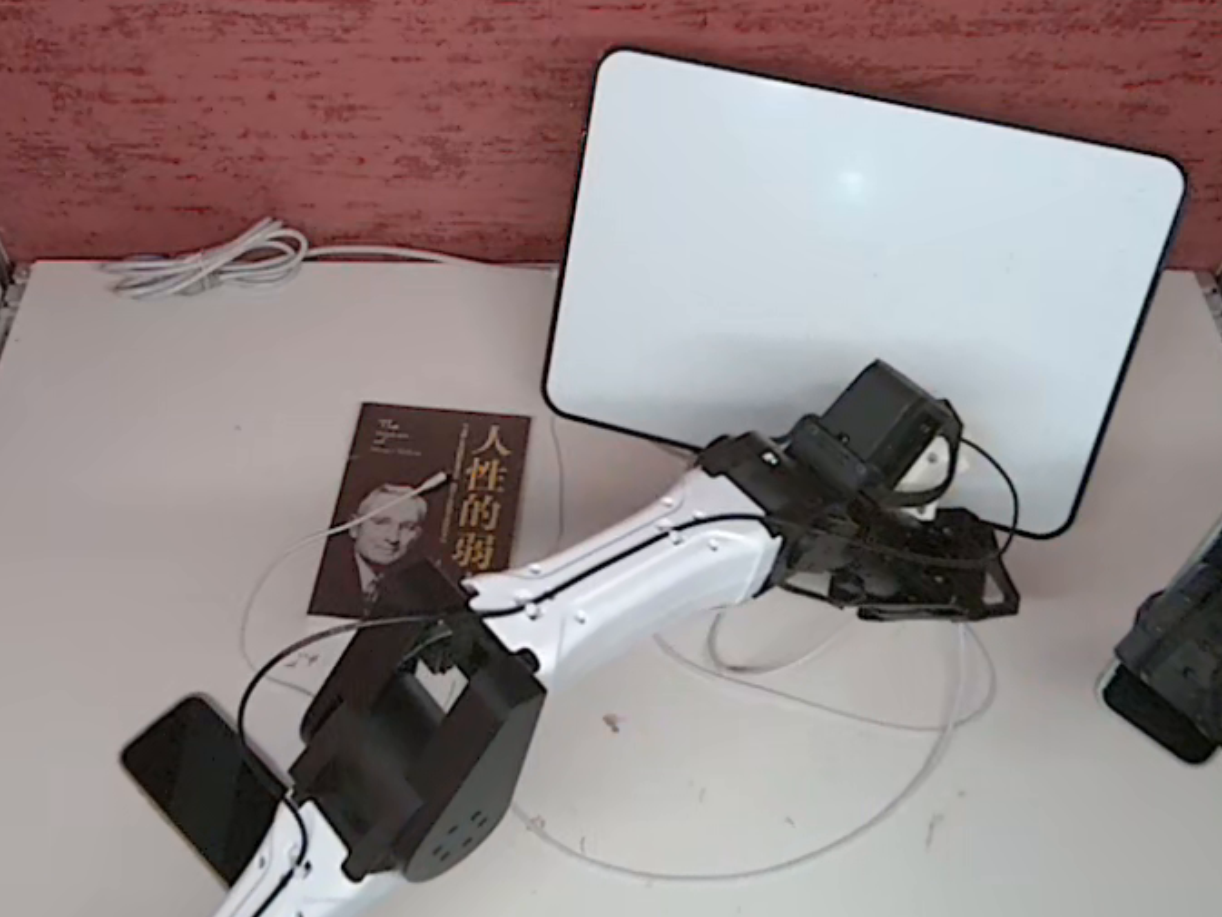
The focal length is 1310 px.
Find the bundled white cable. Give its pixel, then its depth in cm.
(258, 253), 122.4 cm
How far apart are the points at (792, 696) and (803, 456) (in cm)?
26.7
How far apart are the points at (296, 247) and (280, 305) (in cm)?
5.6
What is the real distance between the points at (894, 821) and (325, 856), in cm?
45.2
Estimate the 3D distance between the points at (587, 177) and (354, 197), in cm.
30.7
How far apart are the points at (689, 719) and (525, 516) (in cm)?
21.0
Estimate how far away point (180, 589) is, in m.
1.012
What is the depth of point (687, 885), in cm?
87.6
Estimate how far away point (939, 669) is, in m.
0.994
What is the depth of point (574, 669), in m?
0.613
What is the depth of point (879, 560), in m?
0.808
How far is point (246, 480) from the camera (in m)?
1.090
